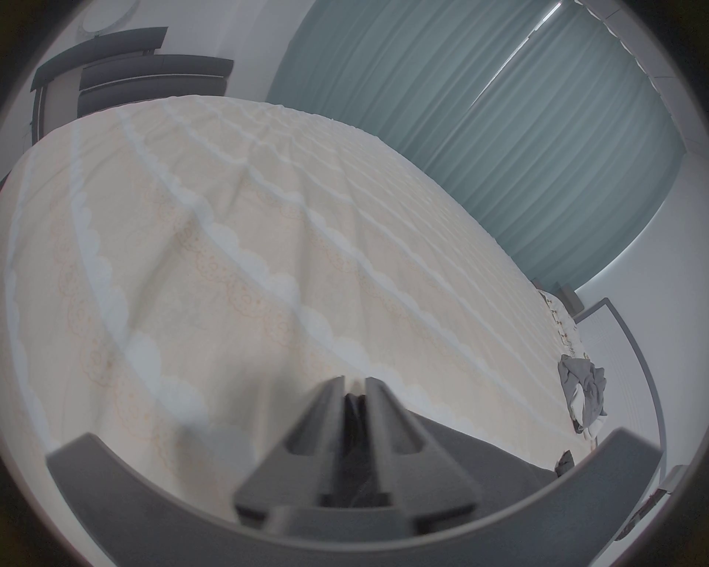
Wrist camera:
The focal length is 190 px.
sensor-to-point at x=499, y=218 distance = 44 in
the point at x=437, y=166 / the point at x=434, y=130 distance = 10 in
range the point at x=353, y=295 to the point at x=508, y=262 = 40 in
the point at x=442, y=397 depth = 5 in
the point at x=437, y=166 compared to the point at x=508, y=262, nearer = the point at x=508, y=262
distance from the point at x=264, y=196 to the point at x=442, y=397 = 9 in
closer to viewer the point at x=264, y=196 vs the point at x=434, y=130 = the point at x=264, y=196
